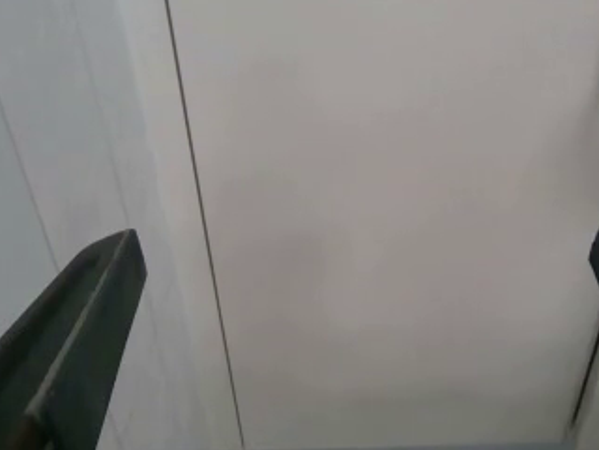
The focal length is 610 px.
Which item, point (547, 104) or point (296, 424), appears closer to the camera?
point (547, 104)

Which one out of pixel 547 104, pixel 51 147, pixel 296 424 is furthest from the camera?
pixel 296 424

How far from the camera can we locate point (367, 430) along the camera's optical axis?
2.382ft

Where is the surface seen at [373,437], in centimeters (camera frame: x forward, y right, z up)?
(73.9, 9.3, -26.7)

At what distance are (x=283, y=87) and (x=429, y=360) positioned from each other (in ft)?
1.105

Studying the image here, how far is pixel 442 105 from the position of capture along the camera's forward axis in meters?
0.488

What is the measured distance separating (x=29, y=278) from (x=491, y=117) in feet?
1.184

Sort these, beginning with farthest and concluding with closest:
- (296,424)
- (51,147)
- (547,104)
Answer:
(296,424)
(547,104)
(51,147)

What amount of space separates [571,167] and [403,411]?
13.62 inches

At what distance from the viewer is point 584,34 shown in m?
0.450

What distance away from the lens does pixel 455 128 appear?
49.9 cm

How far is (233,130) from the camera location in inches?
20.15

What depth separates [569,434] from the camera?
0.734 metres

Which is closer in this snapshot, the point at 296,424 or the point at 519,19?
the point at 519,19

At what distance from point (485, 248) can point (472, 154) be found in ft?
0.327

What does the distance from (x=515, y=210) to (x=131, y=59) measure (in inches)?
13.64

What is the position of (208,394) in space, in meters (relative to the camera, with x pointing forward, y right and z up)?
(0.689, -0.104, -0.196)

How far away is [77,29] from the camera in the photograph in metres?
0.384

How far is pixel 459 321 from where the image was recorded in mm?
612

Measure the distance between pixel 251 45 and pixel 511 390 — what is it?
0.474 metres

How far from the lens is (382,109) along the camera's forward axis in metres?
0.492

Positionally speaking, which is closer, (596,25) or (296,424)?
(596,25)

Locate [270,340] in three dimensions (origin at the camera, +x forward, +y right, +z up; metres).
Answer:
(0.636, -0.030, -0.122)
